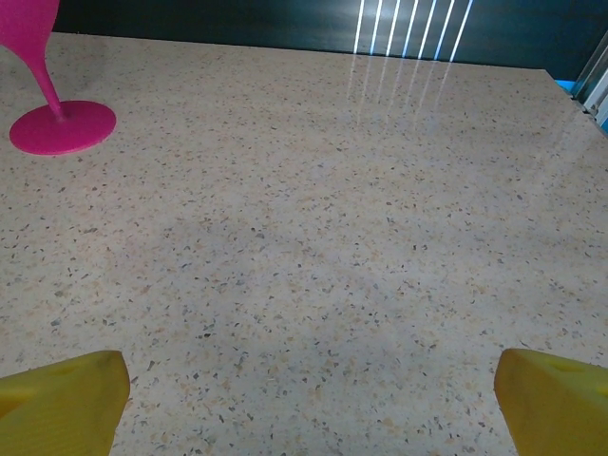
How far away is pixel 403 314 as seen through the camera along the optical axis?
0.197 meters

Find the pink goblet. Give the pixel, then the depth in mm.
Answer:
(62, 128), 283 mm

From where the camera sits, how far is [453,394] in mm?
170

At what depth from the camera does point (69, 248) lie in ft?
0.695

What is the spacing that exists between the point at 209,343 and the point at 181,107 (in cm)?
22.4

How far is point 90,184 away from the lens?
0.249 metres

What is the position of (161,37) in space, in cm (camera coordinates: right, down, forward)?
(-16.4, -22.0, 41.8)

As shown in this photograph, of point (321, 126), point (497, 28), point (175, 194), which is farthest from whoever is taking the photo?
point (497, 28)

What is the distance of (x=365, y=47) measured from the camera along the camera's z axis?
1.376 feet

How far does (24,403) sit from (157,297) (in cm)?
13.0

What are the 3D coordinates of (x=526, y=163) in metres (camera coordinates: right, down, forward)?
(0.179, -0.055, 0.299)

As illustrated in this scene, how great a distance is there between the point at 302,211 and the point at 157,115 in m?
0.163

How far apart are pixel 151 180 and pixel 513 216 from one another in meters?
0.251

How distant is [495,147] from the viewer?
311 mm

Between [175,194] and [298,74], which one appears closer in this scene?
[175,194]

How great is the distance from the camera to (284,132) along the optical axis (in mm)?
306

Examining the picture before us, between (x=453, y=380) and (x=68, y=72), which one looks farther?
(x=68, y=72)

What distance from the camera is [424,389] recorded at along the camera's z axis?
171 mm
